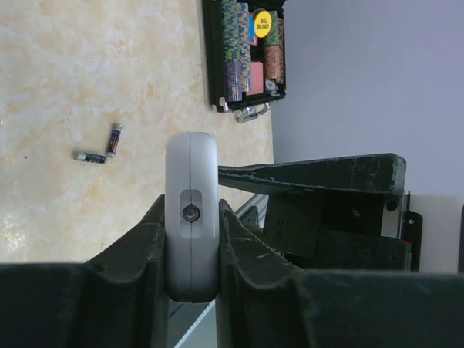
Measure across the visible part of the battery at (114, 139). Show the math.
Physical size ≈ 4.3 cm
Opposite edges: (110, 157), (118, 123)
Size in the image = sqrt((118 - 110)^2 + (157 - 123)^2) = 35 px
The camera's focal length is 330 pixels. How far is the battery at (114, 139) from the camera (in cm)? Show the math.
Depth = focal length * physical size / size in the image = 330 * 4.3 / 35 = 40.5 cm
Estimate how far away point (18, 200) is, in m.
0.320
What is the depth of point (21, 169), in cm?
32.0
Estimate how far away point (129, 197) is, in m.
0.444
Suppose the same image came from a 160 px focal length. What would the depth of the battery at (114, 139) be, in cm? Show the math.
Depth = focal length * physical size / size in the image = 160 * 4.3 / 35 = 19.7 cm
